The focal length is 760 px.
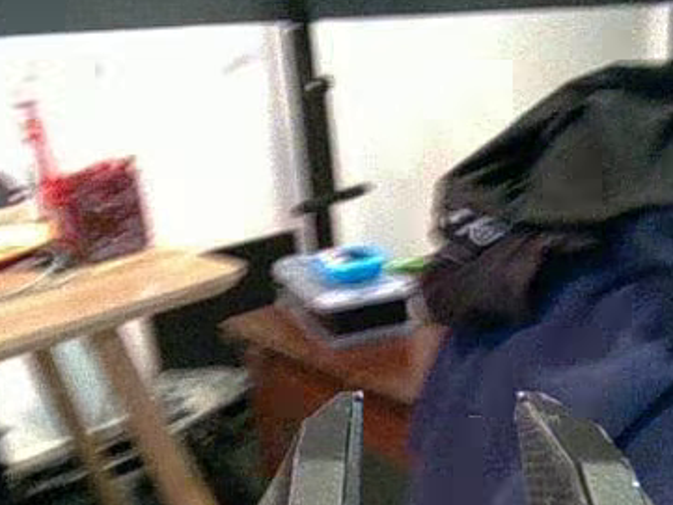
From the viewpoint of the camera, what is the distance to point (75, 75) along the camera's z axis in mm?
902

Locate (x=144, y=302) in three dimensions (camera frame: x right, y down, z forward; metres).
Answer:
(-0.195, 0.052, 0.776)

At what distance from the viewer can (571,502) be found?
82 mm

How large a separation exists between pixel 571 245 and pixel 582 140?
6.1 cm

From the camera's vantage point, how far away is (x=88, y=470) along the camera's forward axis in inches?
51.28

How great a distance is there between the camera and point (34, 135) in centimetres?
90.2

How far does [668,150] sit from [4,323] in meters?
0.640

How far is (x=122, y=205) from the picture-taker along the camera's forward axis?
941 millimetres

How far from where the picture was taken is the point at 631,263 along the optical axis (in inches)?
11.50

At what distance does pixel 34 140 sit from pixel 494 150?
0.684 metres

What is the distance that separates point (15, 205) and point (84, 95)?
31.4 cm

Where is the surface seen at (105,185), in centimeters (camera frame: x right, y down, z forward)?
(-27.7, -7.9, 93.0)

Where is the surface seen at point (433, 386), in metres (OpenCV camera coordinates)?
(0.048, 0.067, 0.370)

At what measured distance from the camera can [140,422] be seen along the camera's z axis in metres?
0.871

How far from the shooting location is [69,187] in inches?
35.88

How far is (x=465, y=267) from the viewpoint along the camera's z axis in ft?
1.151
